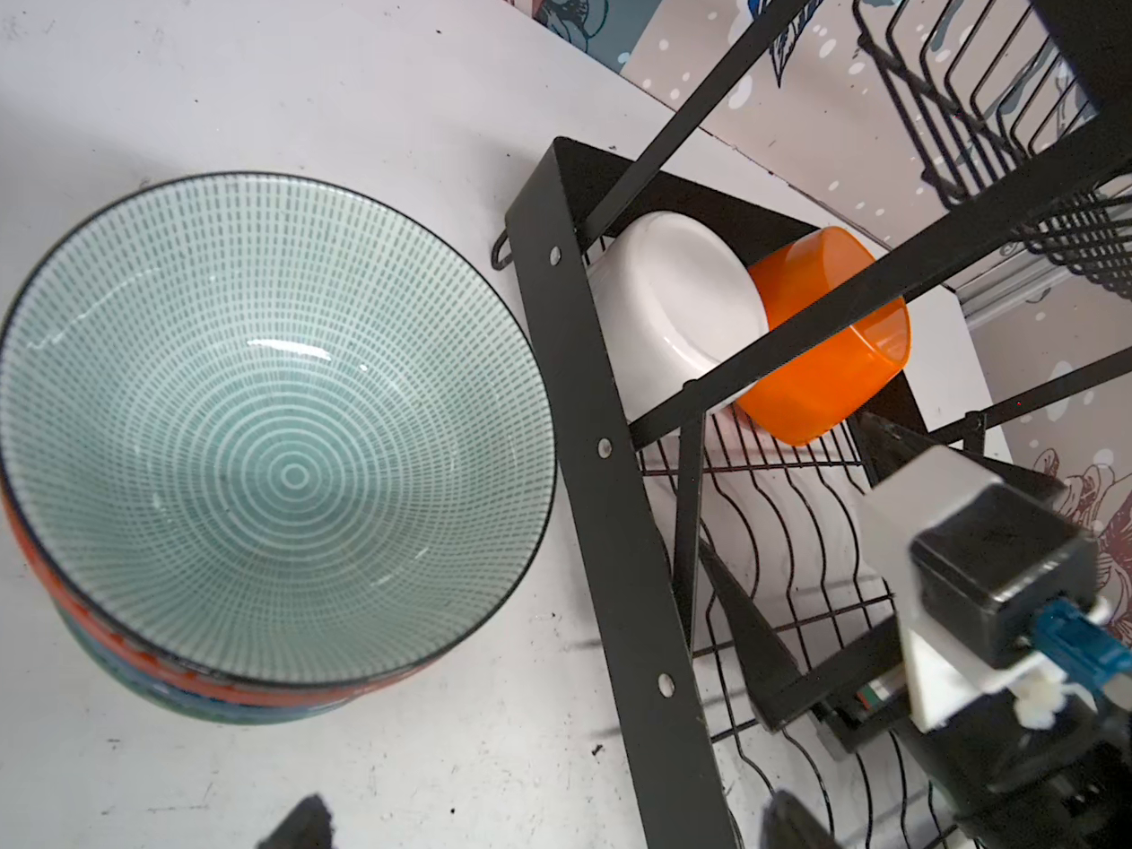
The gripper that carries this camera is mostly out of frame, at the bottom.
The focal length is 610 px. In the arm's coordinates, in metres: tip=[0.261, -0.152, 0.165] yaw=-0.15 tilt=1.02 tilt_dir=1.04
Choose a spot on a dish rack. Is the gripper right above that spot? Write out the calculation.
Dish rack: at (1094, 149)
Spot straight below the gripper: (305, 805)
Error right in the picture ≈ 0.097 m
Error up in the picture ≈ 0.124 m
Picture right, in the arm's axes = (cos(yaw), sin(yaw)) = (cos(-0.15), sin(-0.15)) = (0.989, -0.149)
Picture up, in the arm's axes = (-sin(yaw), cos(yaw)) = (0.149, 0.989)
Move = error right * picture right + error up * picture up = 0.097 * (0.989, -0.149) + 0.124 * (0.149, 0.989) = (0.114, 0.108) m
Goal = tip + move = (0.261, -0.152) + (0.114, 0.108) = (0.375, -0.044) m
Distance to move = sqrt(0.114^2 + 0.108^2) = 0.157 m
Lined up (within 0.02 m)? 0.157 >= 0.02, so no
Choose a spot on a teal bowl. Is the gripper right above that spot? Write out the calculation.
Teal bowl: at (274, 426)
Spot straight below the gripper: (305, 805)
Error right in the picture ≈ -0.042 m
Error up in the picture ≈ 0.090 m
Picture right, in the arm's axes = (cos(yaw), sin(yaw)) = (cos(-0.15), sin(-0.15)) = (0.989, -0.149)
Picture up, in the arm's axes = (-sin(yaw), cos(yaw)) = (0.149, 0.989)
Move = error right * picture right + error up * picture up = -0.042 * (0.989, -0.149) + 0.090 * (0.149, 0.989) = (-0.028, 0.095) m
Goal = tip + move = (0.261, -0.152) + (-0.028, 0.095) = (0.233, -0.057) m
Distance to move = sqrt((-0.028)^2 + 0.095^2) = 0.099 m
Lined up (within 0.02 m)? 0.099 >= 0.02, so no
